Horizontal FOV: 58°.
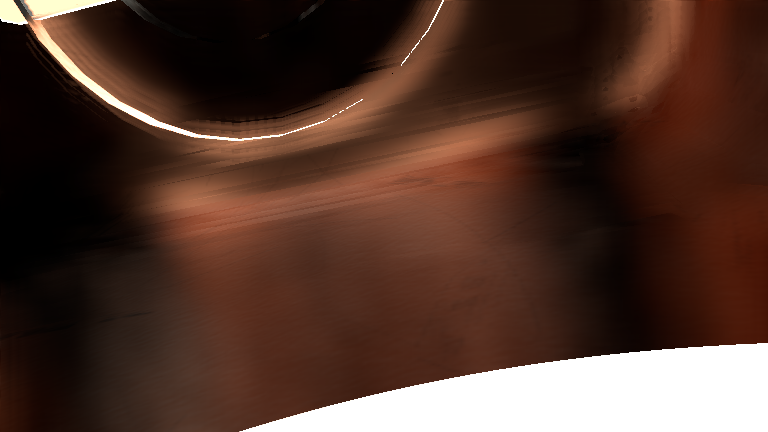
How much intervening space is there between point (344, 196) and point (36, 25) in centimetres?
3.3

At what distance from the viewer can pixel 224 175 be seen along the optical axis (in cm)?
6.1

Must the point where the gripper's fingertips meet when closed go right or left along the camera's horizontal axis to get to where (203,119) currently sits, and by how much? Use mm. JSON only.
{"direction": "left", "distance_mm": 22}

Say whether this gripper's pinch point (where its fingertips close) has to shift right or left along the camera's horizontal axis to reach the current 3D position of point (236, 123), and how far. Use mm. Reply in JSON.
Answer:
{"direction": "left", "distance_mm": 18}

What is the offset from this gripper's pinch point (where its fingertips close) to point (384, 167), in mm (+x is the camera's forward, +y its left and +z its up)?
(-102, 5, -11)

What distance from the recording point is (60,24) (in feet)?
0.20

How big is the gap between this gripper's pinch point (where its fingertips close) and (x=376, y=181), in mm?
105

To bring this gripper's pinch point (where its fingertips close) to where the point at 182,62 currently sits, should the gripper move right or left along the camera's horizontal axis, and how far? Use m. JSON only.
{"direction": "left", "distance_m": 0.023}

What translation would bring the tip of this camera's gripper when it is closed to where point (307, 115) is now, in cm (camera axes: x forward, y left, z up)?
(-9.8, 1.2, -0.6)

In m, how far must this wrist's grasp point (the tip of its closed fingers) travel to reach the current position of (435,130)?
0.10

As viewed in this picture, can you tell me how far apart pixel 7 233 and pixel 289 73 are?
0.03 metres

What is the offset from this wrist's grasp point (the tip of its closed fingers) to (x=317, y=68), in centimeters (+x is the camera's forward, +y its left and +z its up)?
(-9.8, 1.1, -0.2)

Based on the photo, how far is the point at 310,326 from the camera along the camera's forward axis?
0.089 ft

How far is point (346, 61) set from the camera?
0.06 m

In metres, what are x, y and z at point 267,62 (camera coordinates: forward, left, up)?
(0.061, 0.010, 0.013)

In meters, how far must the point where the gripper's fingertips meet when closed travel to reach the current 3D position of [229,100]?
0.10
